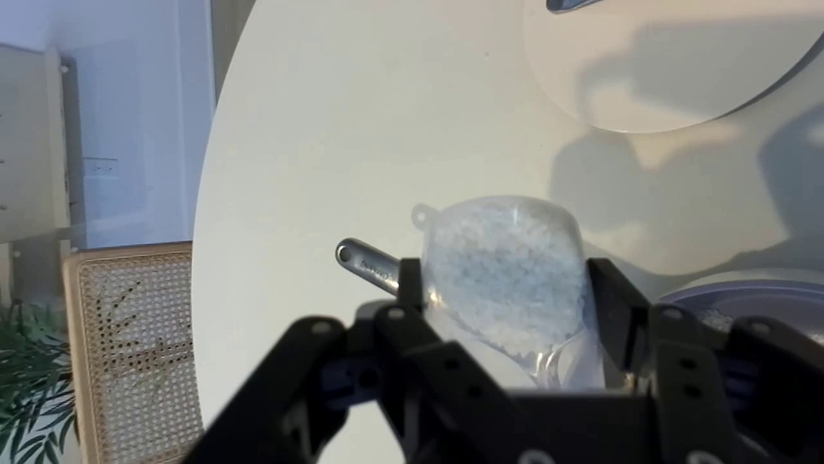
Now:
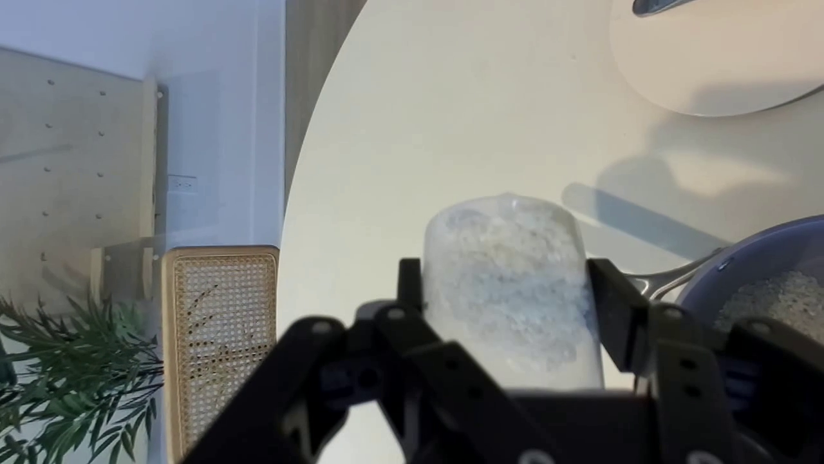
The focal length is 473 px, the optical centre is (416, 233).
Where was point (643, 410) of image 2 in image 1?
on the gripper
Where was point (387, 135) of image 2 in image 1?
[297, 132]
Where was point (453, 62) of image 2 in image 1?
[362, 52]
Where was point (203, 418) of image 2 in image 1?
[124, 432]
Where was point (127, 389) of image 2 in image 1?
[49, 395]
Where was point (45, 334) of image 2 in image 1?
out of view
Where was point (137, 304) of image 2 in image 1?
[53, 304]
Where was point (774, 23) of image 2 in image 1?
[692, 29]
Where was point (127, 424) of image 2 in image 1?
[52, 432]
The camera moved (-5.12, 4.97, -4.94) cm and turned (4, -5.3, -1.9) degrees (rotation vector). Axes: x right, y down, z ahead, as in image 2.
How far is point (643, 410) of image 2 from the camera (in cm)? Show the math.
In image 1: it moves with the camera, so can't triangulate
Depth by eye ≈ 9.1 cm
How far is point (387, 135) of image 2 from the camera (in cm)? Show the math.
In image 1: (297, 132)
Lens distortion: small
Without the rotation = (297, 132) rotated by (-4, 5.3, 1.9) degrees = (347, 165)
Disparity in x = 347 - 387 = -40 px
Pixels from centre = 347 - 416 = -69 px
Depth = (focal length · move right - pixels from centre · move ahead) / disparity = (473 · (-5.12) - (-69) · (-4.94)) / (-40) = (-2421.76 - 340.86) / (-40) = -2762.62 / (-40) = 69.1 cm
